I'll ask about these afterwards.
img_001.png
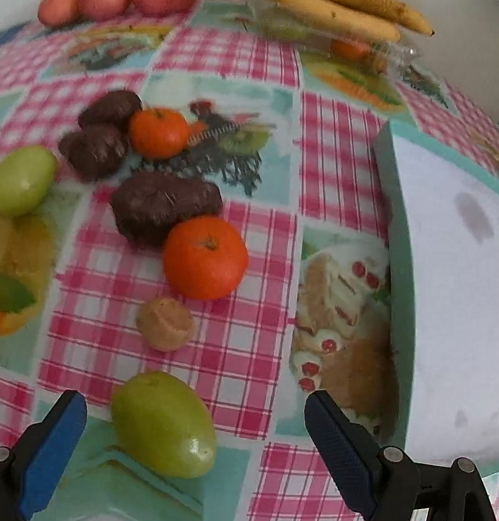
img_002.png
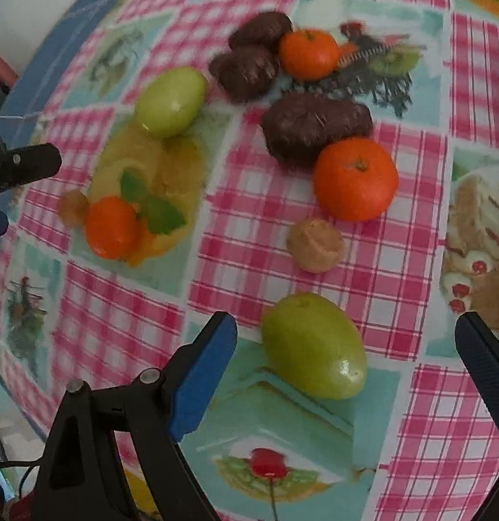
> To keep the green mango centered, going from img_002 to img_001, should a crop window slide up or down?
down
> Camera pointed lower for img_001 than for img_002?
no
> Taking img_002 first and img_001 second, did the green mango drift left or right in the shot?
left
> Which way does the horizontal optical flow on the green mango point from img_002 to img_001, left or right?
left
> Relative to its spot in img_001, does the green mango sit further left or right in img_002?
right
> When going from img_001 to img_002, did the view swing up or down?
down
